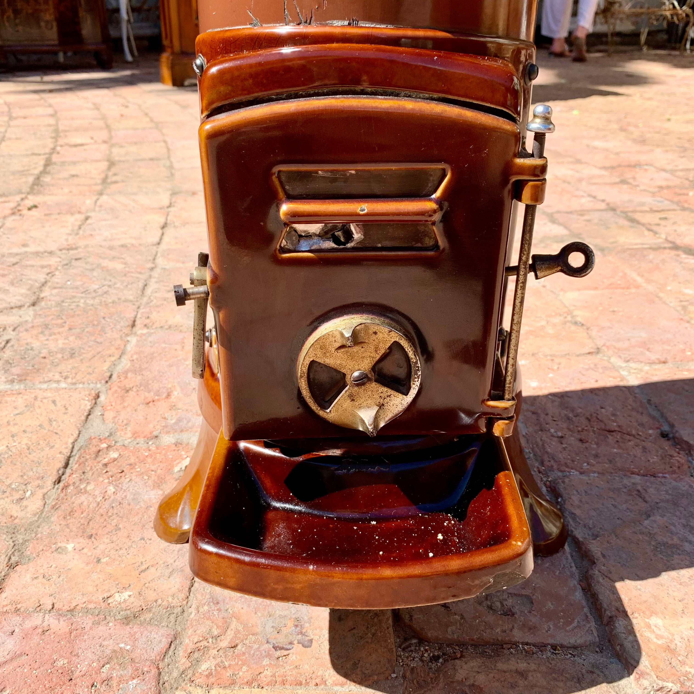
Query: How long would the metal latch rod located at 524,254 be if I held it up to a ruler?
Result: 250 mm.
